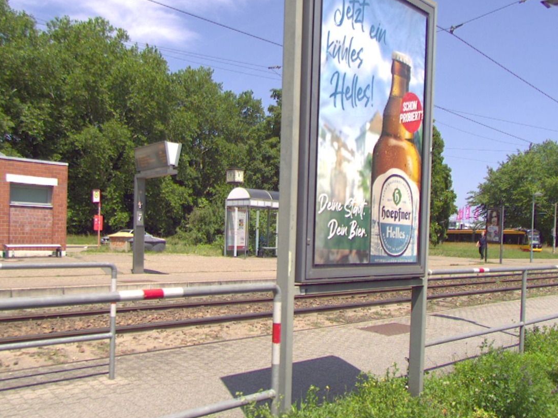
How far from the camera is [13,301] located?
28.2 feet

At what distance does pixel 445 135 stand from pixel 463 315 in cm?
6079

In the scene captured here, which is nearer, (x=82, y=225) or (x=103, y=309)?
(x=103, y=309)

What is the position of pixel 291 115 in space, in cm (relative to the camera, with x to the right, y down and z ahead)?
(7, -50, 287)

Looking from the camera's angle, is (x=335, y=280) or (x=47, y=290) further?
(x=47, y=290)

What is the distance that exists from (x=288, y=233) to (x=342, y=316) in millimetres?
6577

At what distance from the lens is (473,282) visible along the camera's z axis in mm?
17309

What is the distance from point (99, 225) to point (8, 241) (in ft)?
30.5

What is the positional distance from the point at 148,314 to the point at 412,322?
13.7 feet

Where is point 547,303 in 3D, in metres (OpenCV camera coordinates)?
(5.11, 1.76, 10.10)

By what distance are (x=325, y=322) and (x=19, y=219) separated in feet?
42.9

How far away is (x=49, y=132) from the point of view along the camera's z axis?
48129 millimetres

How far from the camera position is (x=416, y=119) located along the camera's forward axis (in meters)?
3.69

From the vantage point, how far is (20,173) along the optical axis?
56.0 feet

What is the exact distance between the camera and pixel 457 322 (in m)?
7.39

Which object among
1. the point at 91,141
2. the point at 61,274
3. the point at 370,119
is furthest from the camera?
the point at 91,141

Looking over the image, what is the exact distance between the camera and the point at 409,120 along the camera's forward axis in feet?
11.8

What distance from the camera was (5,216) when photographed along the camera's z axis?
16.7 meters

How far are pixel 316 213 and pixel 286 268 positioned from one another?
35 cm

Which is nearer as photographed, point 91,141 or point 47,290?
point 47,290

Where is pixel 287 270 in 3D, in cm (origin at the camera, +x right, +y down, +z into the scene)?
(5, 33, 281)

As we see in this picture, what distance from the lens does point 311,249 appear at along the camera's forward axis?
2.95 metres

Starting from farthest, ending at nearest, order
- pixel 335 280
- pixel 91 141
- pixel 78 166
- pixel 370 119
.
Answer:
pixel 78 166 > pixel 91 141 > pixel 370 119 > pixel 335 280
